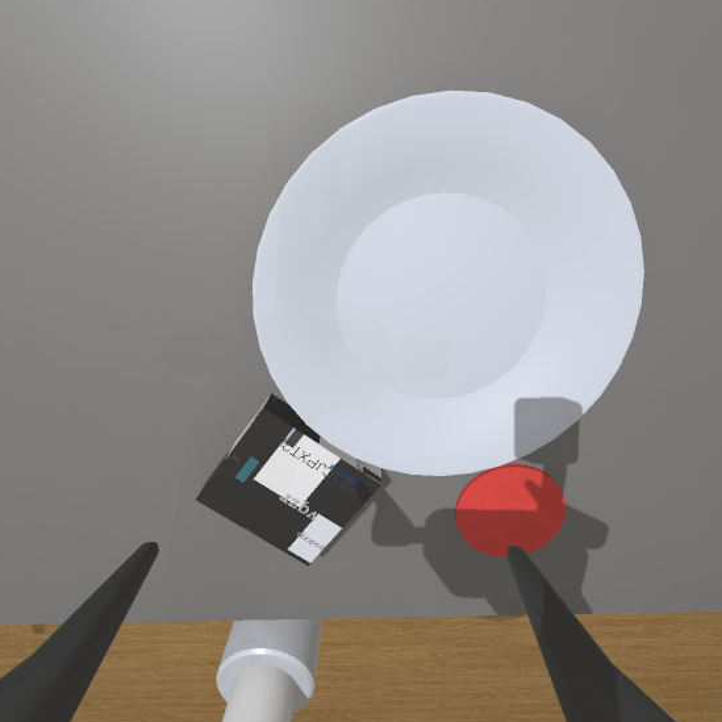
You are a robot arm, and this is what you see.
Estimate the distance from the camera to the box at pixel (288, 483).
Approx. 333 mm

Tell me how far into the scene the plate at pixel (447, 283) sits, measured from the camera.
Approx. 304 mm

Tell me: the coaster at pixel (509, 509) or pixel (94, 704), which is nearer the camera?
The coaster at pixel (509, 509)

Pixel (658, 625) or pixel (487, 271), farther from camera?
Pixel (658, 625)

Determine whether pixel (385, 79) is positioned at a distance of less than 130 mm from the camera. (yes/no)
No

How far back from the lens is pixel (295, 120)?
Approx. 277 mm

